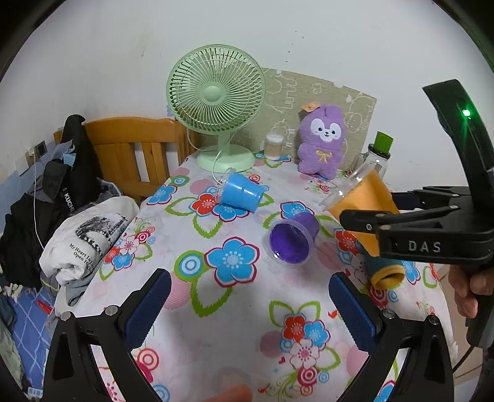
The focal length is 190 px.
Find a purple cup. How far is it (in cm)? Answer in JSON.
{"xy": [291, 238], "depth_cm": 31.6}
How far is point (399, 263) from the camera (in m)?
0.236
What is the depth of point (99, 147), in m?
0.632
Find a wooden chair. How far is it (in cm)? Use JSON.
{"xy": [116, 160], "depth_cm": 67.5}
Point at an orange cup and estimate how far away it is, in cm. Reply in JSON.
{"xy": [361, 204], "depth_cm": 14.5}
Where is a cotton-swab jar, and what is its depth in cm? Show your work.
Location: (273, 147)
Edge pixels: (270, 160), (276, 133)
Apparent size = √((276 - 270)² + (160 - 133)²) = 28 px
True size ≈ 8.6 cm
Depth = focal length × true size / apparent size = 190 × 8.6 / 28 = 58.4 cm
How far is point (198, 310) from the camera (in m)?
0.228
